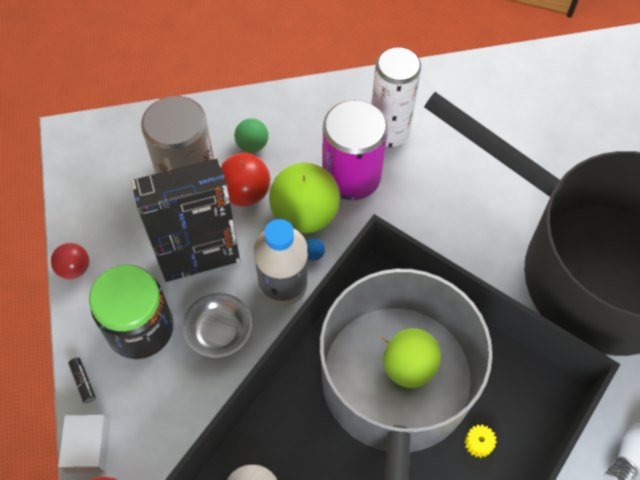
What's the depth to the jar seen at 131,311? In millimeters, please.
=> about 815 mm
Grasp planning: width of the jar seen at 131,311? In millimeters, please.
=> about 71 mm
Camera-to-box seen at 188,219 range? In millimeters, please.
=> about 830 mm
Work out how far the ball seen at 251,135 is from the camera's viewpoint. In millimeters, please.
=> about 986 mm
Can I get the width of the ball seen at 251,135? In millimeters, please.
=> about 41 mm
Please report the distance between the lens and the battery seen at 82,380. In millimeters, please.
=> about 866 mm
